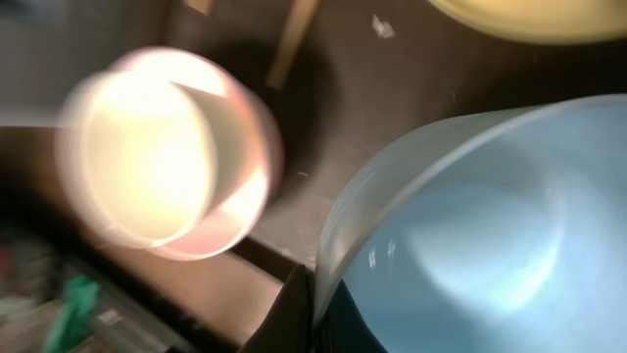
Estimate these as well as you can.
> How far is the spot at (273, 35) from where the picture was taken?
198 mm
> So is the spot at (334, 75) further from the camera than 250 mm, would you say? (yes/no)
no
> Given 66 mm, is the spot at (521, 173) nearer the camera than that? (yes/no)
no
